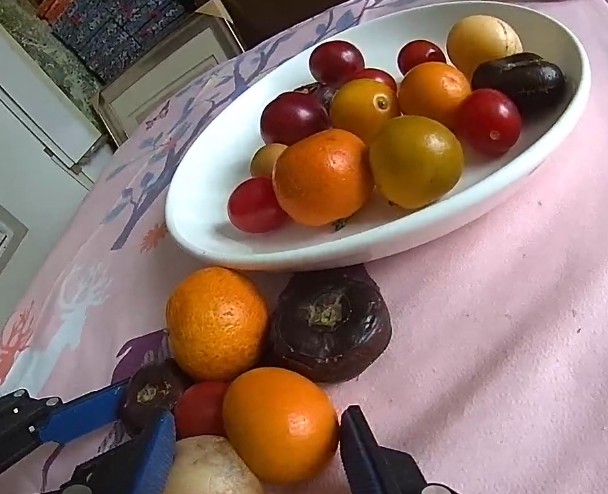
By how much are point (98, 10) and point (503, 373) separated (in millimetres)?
1638

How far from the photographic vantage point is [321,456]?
109 millimetres

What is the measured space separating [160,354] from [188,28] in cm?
119.8

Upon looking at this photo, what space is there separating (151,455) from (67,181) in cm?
150.9

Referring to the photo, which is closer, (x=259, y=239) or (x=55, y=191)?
(x=259, y=239)

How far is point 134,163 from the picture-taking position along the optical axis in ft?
1.66

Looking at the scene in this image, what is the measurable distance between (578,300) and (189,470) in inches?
5.30

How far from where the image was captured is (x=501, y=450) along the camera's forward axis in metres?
0.10

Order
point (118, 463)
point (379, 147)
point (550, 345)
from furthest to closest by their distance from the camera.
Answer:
point (379, 147)
point (550, 345)
point (118, 463)

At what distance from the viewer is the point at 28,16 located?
117.7 cm

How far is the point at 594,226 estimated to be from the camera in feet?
0.42

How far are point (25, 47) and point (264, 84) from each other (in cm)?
146.9

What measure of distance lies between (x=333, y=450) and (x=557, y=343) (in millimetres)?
78

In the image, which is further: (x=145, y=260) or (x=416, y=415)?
(x=145, y=260)

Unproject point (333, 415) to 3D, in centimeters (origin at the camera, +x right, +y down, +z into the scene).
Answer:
(1.0, 5.1, 11.8)

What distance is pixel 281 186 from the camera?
0.17 meters

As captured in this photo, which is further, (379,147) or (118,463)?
(379,147)

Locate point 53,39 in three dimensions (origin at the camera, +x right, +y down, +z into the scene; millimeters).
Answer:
(-950, -884, 1279)

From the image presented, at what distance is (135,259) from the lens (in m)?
0.31

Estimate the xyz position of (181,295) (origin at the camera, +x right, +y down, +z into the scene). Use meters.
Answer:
(-0.047, 0.018, 0.154)

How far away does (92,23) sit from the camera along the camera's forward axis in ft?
4.08

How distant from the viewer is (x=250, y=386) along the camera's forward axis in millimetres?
120

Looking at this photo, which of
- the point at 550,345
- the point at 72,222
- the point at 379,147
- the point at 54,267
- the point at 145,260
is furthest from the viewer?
the point at 72,222
